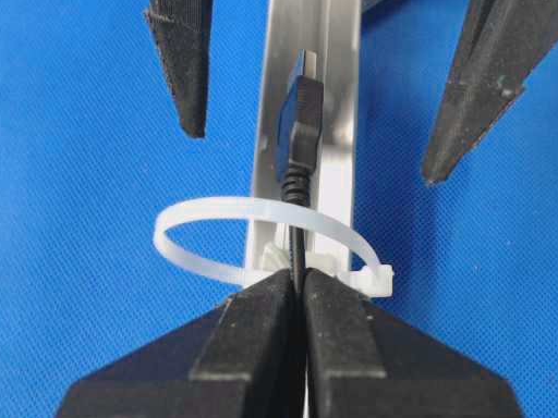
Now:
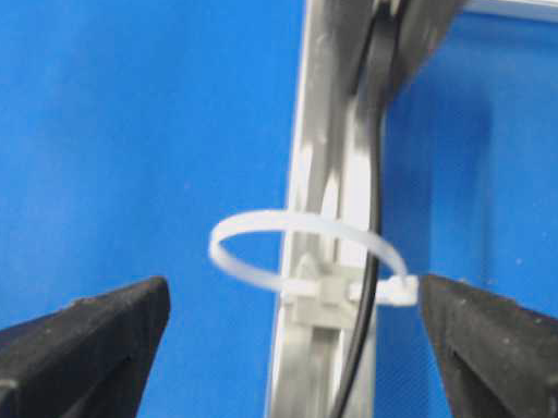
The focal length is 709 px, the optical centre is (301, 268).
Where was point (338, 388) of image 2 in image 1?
hidden
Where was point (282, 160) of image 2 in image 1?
[248, 139]
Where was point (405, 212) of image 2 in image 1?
[383, 193]
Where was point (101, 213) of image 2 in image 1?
[50, 203]
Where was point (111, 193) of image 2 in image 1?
[61, 180]
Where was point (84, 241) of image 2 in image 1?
[31, 233]
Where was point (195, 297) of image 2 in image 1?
[153, 292]
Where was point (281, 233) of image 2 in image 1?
[248, 219]
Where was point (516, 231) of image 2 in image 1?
[504, 211]
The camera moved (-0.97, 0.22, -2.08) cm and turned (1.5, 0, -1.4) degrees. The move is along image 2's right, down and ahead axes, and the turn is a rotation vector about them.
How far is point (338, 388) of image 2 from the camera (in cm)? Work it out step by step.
Match in image 1: hidden, so can't triangulate
Depth by eye: about 20.3 cm
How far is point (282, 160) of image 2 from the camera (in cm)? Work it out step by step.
Match in image 1: (248, 139)
Lens distortion: small
Without the rotation = (248, 139) rotated by (-1.5, 0, 1.4) degrees = (251, 157)
Parallax in x = 251 - 282 = -31 px
Pixels from centre = 251 - 301 = -50 px
Depth = (focal length * move right - pixels from centre * move ahead) / parallax = (709 * (-0.97) - (-50) * (-2.08)) / (-31) = (-687.73 - 104) / (-31) = -791.73 / (-31) = 25.5 cm
